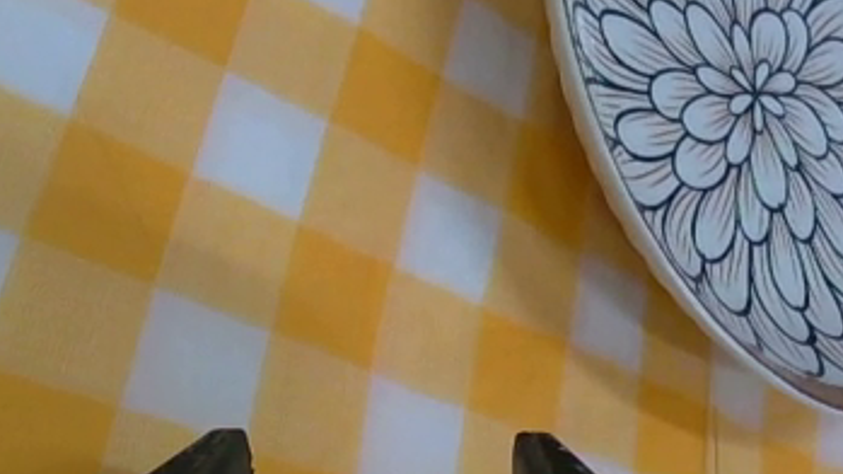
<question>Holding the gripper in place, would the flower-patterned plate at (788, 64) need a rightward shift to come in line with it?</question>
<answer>No.</answer>
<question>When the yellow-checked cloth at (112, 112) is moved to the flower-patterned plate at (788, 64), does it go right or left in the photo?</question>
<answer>Right.</answer>
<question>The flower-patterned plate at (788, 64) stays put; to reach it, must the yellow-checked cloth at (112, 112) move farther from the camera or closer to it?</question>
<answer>Farther.</answer>
